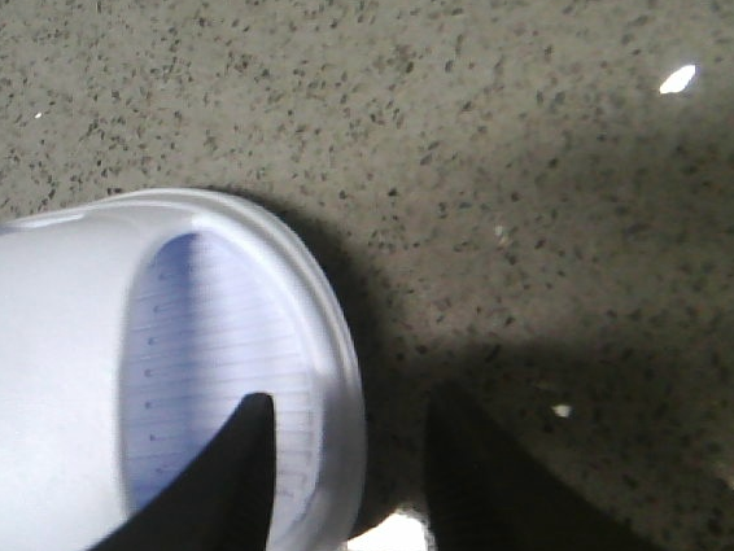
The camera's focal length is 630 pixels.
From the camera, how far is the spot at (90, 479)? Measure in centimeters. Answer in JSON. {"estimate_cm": 13.3}
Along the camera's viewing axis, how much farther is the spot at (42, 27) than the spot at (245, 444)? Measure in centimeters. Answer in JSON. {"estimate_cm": 12.9}
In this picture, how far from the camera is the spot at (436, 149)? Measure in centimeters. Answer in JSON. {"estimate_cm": 16.3}
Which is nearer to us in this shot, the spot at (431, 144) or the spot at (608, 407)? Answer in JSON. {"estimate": "spot at (608, 407)"}
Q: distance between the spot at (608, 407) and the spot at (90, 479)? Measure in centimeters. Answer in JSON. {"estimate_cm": 11.1}
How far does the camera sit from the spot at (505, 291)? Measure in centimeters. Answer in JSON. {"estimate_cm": 15.2}
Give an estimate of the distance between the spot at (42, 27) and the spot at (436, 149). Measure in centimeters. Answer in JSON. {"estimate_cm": 15.5}
